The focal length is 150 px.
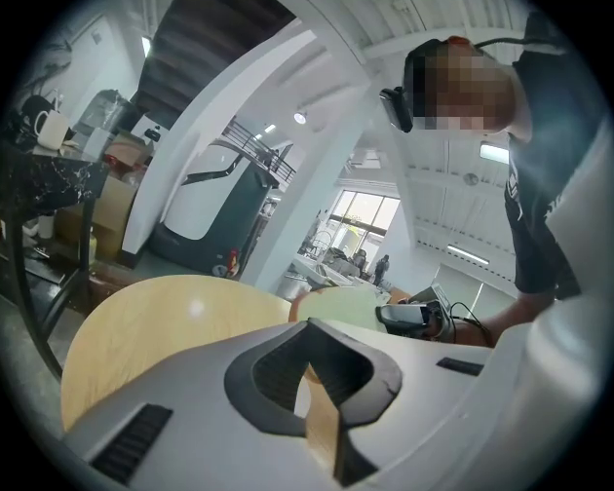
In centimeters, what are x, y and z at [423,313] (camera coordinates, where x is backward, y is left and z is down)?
(-18.1, -18.1, 10.5)

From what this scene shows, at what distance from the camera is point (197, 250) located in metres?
0.957

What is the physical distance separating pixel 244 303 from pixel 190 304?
0.142 metres

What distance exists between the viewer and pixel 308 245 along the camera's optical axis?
3699 millimetres

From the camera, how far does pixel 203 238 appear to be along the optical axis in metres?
0.960

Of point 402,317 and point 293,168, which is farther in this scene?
point 293,168

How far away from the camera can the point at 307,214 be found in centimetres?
97.8

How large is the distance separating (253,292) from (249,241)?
3.204 ft

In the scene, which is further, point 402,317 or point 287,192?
point 287,192

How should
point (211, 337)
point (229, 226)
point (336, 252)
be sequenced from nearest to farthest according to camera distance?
point (211, 337)
point (229, 226)
point (336, 252)

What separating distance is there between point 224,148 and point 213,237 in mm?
661

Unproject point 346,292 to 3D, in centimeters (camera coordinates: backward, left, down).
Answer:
(-17.1, -4.8, 5.8)

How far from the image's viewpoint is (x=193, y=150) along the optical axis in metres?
0.985

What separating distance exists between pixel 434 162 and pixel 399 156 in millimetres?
557

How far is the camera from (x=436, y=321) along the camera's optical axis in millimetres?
174

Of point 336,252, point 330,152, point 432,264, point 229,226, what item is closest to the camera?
point 330,152

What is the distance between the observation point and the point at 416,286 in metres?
4.178

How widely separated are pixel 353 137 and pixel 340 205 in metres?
6.605

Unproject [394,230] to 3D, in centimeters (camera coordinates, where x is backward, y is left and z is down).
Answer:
(-517.2, -335.5, -59.3)

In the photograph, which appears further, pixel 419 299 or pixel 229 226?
pixel 229 226

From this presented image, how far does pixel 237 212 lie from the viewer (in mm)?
1068

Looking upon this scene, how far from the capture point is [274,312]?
40.7cm

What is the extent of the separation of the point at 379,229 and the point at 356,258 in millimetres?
3054
